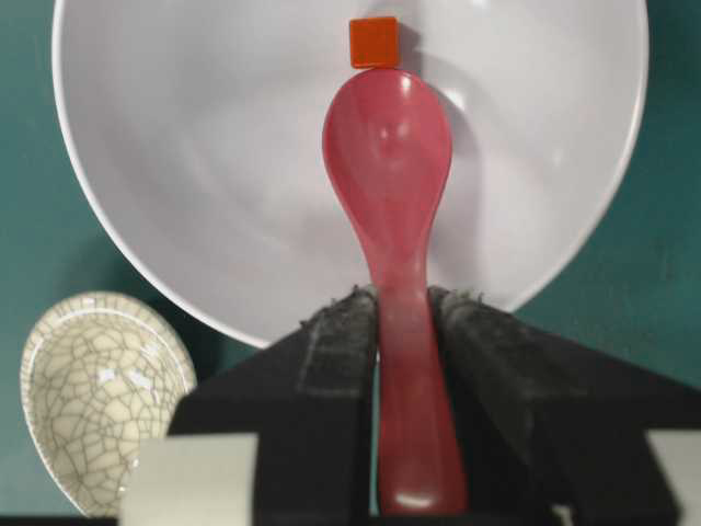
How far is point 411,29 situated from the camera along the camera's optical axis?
230mm

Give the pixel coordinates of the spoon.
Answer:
(389, 197)

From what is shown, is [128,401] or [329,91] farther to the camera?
[128,401]

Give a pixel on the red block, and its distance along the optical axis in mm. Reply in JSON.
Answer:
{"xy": [372, 42], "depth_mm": 215}

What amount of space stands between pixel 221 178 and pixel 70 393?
0.338 feet

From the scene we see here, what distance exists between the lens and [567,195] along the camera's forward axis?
0.194 m

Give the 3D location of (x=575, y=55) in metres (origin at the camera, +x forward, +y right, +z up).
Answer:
(0.197, 0.064, 0.061)

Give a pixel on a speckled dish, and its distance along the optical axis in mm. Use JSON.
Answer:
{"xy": [93, 384], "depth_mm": 265}

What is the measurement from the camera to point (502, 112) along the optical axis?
0.221m

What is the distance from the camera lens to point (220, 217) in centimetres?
22.0

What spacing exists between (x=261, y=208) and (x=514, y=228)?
0.260ft

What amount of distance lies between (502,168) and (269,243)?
0.076 meters

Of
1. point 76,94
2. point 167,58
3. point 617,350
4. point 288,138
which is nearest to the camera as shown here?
point 76,94

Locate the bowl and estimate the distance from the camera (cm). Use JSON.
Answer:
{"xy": [198, 164], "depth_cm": 22.2}

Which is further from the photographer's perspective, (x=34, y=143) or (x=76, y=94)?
(x=34, y=143)

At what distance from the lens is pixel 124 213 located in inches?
7.68

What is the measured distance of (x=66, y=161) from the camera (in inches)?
10.12

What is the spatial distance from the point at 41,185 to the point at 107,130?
0.077 m

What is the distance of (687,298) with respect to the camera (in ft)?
0.833

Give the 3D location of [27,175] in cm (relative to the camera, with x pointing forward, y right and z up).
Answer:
(25.9, -11.6, 3.6)

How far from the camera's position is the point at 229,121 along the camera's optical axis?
0.748 ft
